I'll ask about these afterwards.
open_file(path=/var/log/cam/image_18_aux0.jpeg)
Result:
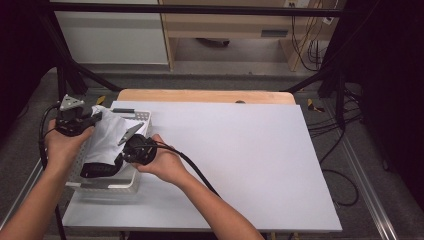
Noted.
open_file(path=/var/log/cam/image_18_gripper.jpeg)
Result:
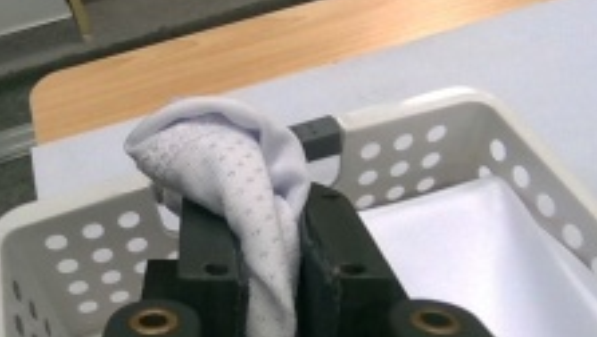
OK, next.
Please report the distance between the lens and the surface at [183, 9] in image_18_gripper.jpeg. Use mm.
About 1481 mm
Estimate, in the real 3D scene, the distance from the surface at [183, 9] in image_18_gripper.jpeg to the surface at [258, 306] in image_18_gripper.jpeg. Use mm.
About 1488 mm
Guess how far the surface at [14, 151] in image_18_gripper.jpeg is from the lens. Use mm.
About 1148 mm
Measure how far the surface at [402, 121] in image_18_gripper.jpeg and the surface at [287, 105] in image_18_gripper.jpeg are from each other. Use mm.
About 131 mm
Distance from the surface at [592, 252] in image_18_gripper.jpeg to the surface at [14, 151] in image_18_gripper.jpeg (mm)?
About 1164 mm
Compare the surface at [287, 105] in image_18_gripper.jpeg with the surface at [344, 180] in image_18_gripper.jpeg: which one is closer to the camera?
The surface at [344, 180] in image_18_gripper.jpeg
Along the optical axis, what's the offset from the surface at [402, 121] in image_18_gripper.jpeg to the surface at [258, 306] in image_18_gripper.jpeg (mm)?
About -160 mm
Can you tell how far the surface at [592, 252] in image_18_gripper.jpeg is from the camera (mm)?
About 218 mm
